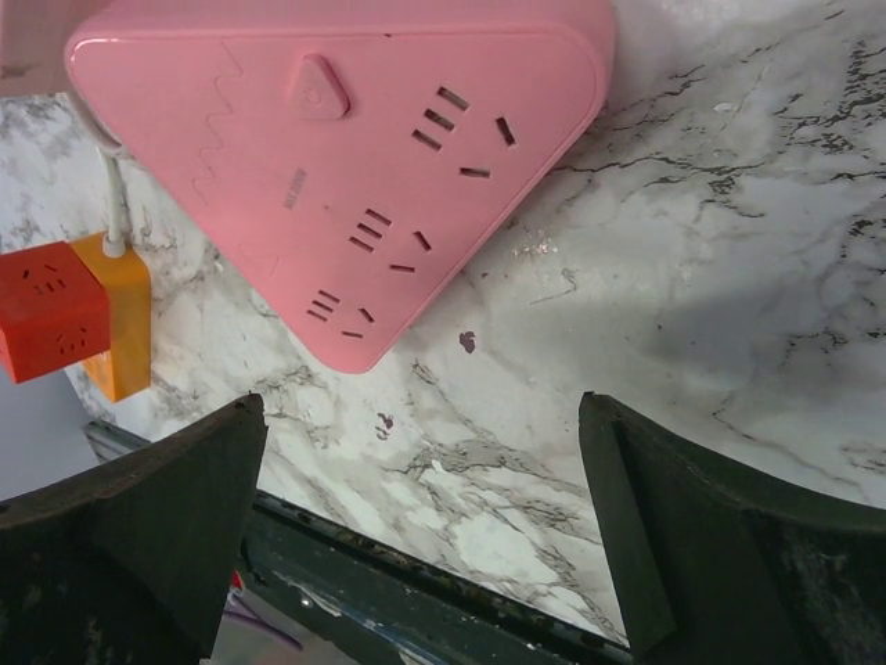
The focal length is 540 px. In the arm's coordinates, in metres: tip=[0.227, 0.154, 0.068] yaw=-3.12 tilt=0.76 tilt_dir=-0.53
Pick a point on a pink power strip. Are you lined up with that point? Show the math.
Pink power strip: pixel (349, 144)
Spot straight below the gripper: (532, 330)
Gap right in the picture ≈ -0.027 m
Gap up in the picture ≈ 0.067 m
Picture right, in the arm's axes = (cos(yaw), sin(yaw)) = (cos(-3.12), sin(-3.12)) = (-1.000, -0.022)
Picture up, in the arm's axes = (-sin(yaw), cos(yaw)) = (0.022, -1.000)
Move = gap right × picture right + gap up × picture up = -0.027 × (-1.000, -0.022) + 0.067 × (0.022, -1.000) = (0.028, -0.066) m
Target = tip + move = (0.227, 0.154) + (0.028, -0.066) = (0.255, 0.088) m
Length of the move = √(0.028² + (-0.066)²) = 0.072 m
Lined up (within 0.02 m)? 0.072 ≥ 0.02, so no
